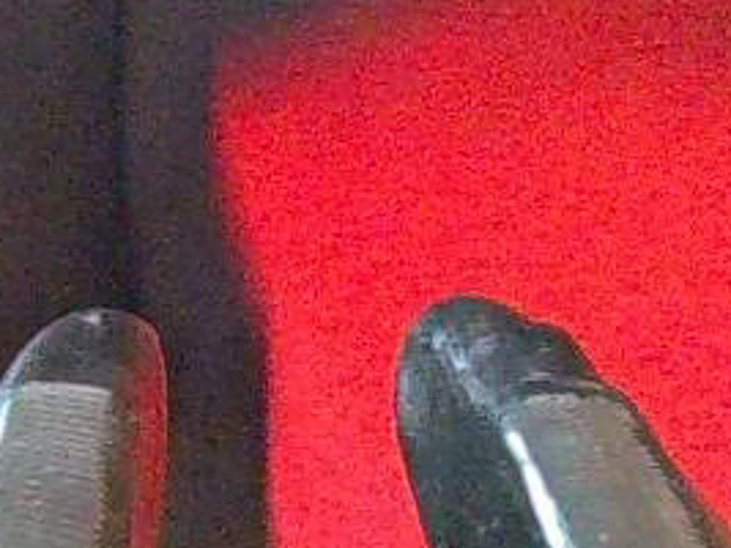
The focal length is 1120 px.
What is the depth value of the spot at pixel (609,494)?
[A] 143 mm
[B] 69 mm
B
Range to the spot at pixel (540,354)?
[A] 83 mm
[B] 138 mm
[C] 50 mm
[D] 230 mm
A
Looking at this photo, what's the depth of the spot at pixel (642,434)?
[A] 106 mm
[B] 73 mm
B
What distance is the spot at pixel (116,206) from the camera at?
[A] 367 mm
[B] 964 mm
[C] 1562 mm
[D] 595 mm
D
